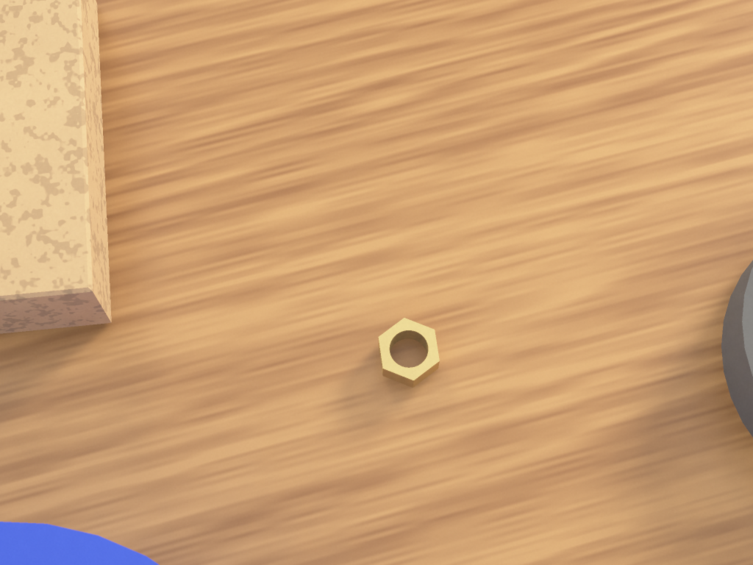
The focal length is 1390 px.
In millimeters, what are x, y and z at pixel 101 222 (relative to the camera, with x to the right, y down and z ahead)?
(-63, -14, 321)

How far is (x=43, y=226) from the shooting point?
0.994ft

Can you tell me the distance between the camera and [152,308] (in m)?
0.323

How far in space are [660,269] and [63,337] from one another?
140 millimetres

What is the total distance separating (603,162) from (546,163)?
1.4 cm

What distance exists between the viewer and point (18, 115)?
31.2 centimetres

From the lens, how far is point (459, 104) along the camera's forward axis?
340 millimetres

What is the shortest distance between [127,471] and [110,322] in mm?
35

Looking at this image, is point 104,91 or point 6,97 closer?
point 6,97

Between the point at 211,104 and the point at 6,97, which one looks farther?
the point at 211,104

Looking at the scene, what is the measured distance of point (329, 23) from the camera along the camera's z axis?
0.347 meters

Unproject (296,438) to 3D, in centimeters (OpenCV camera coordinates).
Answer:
(-1.8, 3.5, 31.3)

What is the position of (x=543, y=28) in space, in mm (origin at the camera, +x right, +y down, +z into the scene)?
(41, -63, 346)

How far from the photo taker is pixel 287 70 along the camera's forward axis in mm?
342

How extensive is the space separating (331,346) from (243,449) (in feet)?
0.101

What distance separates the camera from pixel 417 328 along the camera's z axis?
1.031 ft

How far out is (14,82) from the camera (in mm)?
314

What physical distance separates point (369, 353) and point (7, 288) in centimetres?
8.2

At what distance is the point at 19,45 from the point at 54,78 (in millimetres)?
12

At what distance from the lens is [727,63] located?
1.127ft

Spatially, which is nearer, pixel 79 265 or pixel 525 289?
pixel 79 265
